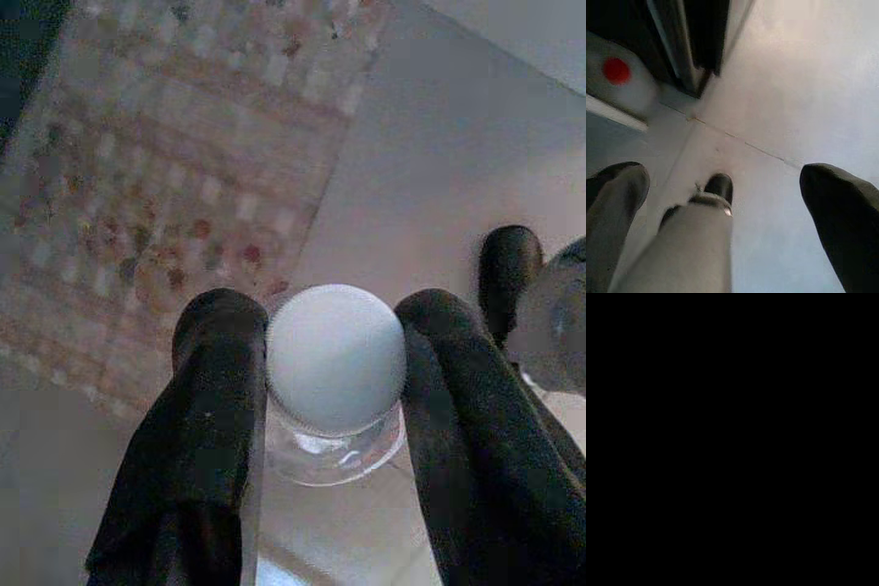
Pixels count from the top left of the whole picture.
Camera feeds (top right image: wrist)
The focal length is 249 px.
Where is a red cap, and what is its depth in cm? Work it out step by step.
Location: (617, 70)
Endpoints: (607, 79), (624, 62)
Apparent size = √((624 − 607)² + (79 − 62)²) = 24 px
True size ≈ 4.2 cm
Distance = focal length × true size / apparent size = 249 × 4.2 / 24 = 43.6 cm
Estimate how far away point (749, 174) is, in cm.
63.0
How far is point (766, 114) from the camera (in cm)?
63.3
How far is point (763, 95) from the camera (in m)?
0.636
